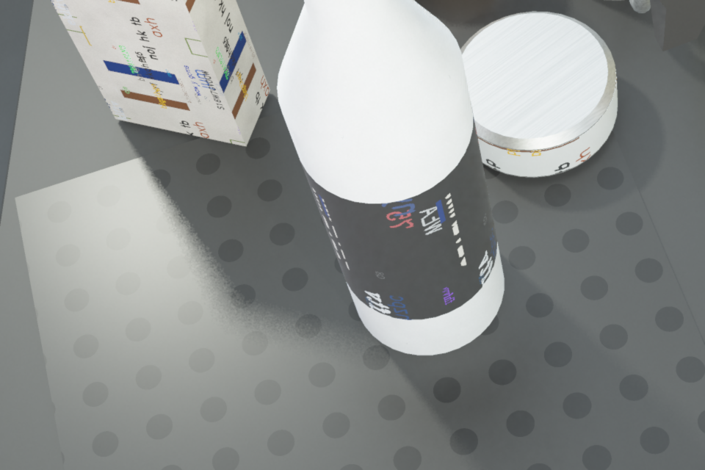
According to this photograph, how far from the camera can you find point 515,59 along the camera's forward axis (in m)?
0.81

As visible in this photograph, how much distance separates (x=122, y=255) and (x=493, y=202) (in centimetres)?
19.7

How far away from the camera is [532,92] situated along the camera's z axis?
2.636ft

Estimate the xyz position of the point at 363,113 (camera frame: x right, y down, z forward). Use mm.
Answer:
(4, -47, 609)

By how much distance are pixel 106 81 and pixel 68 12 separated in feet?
0.20

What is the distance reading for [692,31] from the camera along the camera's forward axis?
1.354ft

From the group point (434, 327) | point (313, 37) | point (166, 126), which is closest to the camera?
point (313, 37)

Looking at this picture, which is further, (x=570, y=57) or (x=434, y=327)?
(x=570, y=57)

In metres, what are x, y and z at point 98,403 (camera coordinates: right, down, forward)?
(-0.127, 0.085, 0.800)

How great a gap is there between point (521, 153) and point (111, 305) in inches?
8.88

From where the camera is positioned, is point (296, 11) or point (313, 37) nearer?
point (313, 37)

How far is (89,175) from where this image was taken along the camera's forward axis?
0.87 metres

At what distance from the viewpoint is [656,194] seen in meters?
0.81

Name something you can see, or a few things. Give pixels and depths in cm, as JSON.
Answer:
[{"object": "can", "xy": [540, 92], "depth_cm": 80.2}]

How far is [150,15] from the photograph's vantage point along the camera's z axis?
2.525ft

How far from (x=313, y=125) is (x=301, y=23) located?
4.2 centimetres

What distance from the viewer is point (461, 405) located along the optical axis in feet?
2.51

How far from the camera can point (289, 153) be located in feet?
2.80
